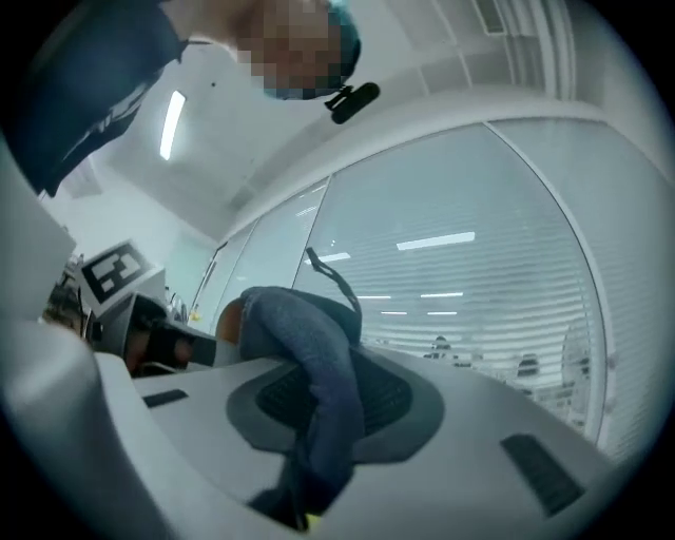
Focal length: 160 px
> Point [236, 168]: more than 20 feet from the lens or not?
no
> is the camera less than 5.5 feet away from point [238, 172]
no
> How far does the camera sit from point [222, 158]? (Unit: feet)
6.7
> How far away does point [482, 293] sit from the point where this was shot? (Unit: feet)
1.1
